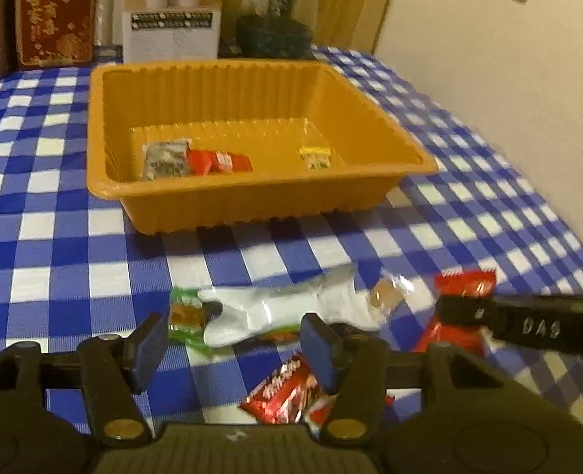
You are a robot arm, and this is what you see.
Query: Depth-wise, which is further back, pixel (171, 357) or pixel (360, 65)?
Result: pixel (360, 65)
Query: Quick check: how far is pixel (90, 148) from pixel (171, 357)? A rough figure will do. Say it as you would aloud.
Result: fifteen centimetres
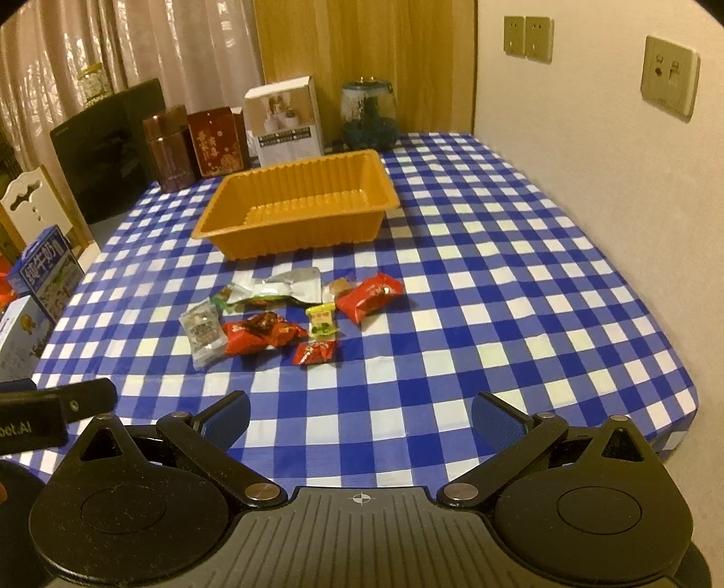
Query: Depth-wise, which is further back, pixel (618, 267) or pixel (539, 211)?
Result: pixel (539, 211)
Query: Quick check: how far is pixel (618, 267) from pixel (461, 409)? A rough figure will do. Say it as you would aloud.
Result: thirty-four centimetres
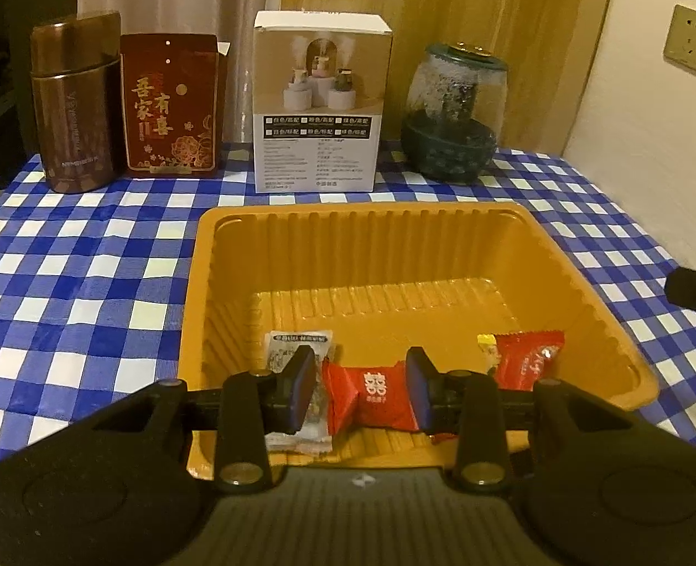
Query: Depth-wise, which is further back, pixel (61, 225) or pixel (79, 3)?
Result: pixel (79, 3)
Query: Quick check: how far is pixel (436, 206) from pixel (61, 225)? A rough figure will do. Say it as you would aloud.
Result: thirty-seven centimetres
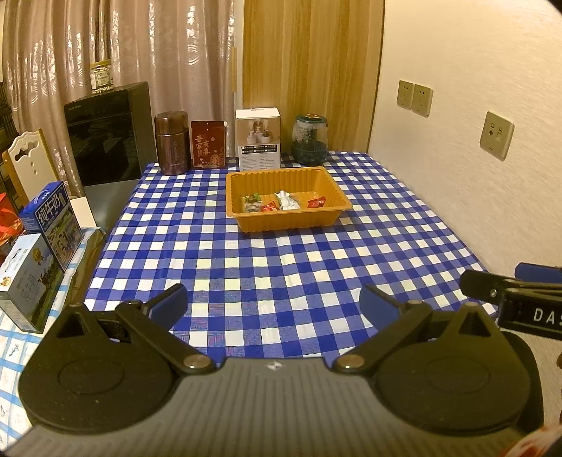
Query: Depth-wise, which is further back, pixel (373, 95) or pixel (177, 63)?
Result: pixel (177, 63)
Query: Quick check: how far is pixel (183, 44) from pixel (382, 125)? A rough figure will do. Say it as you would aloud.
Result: one hundred thirty-one centimetres
